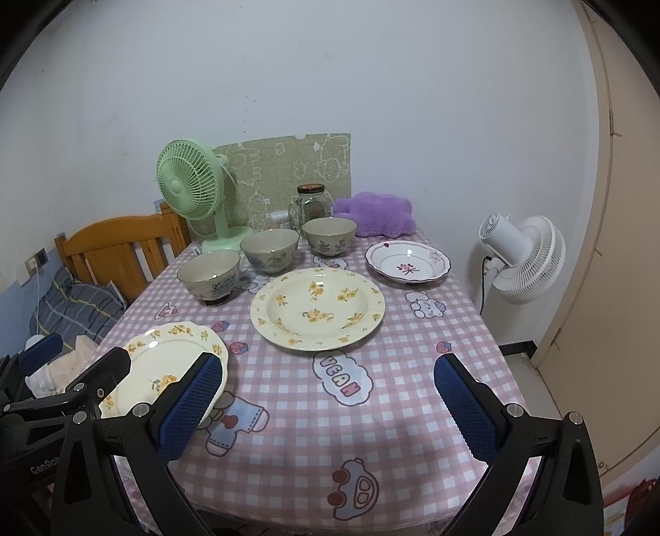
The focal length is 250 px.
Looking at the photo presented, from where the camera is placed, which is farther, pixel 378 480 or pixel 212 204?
pixel 212 204

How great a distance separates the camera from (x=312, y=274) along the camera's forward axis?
0.46 metres

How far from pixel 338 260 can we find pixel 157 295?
0.42 metres

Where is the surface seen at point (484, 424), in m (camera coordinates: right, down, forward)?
(0.053, 0.048, 0.064)

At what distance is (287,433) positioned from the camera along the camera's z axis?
239 mm

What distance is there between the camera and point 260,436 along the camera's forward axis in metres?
0.23

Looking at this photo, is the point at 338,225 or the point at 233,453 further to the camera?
the point at 338,225

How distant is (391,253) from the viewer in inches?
21.75

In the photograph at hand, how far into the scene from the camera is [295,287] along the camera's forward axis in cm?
44.4

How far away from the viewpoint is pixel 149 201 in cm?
70.6

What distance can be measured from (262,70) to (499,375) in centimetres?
86.0

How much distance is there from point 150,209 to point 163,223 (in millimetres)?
101

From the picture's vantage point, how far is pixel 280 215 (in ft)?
2.12

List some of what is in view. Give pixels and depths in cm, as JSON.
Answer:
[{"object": "yellow-flowered plate", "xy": [318, 307], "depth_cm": 41.6}, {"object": "small red-patterned dish", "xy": [407, 262], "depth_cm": 53.2}]

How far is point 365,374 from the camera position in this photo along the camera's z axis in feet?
1.00

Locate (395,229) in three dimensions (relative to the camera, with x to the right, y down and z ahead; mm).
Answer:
(177, -141, 642)

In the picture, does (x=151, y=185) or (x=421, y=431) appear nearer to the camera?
(x=421, y=431)

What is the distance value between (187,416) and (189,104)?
0.84 meters
